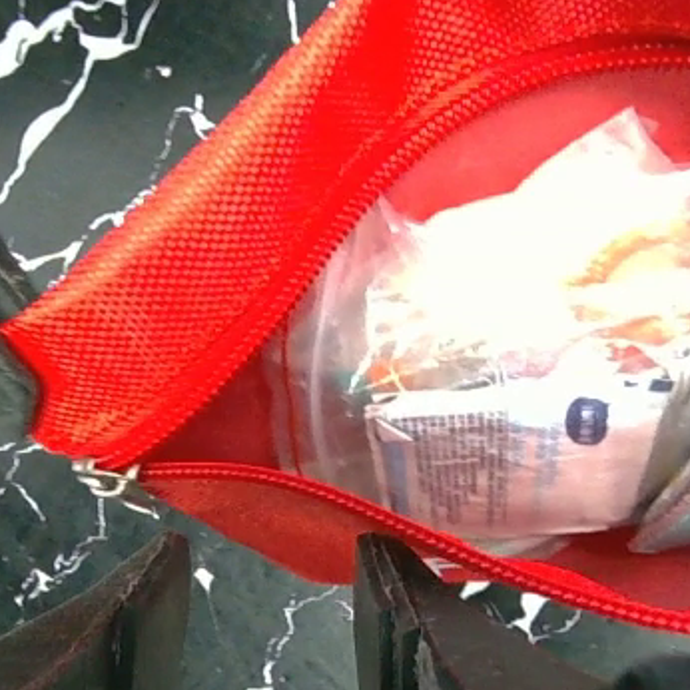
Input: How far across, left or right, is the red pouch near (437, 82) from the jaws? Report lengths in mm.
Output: 26mm right.
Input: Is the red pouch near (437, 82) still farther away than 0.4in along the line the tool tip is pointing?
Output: Yes.
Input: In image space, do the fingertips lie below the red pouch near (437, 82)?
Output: Yes.
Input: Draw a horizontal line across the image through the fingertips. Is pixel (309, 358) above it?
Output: Yes.
